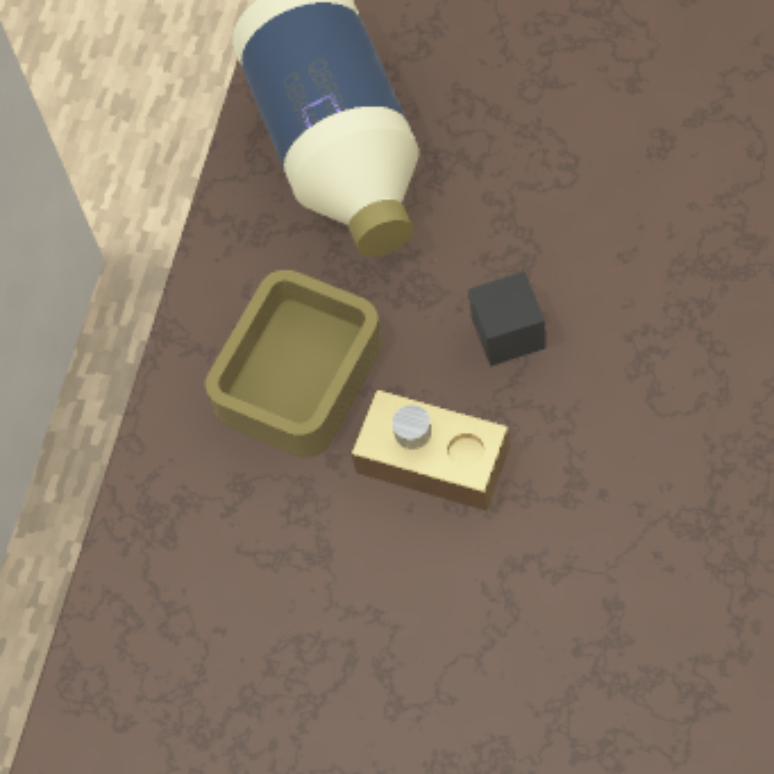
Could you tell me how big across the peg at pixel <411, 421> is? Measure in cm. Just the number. 2
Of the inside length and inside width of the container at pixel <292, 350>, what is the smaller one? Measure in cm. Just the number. 5
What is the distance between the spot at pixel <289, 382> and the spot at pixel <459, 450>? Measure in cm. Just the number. 10
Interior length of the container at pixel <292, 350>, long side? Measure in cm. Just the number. 7
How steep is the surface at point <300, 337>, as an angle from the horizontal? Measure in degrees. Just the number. 0
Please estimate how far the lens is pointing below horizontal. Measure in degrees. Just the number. 63
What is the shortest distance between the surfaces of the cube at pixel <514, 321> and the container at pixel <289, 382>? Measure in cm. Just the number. 5
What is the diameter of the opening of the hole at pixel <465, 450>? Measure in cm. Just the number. 2
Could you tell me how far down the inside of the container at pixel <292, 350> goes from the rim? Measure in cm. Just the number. 2
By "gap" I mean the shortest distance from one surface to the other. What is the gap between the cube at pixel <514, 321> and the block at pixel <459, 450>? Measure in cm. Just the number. 4
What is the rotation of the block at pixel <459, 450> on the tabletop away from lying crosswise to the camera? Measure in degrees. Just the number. 20
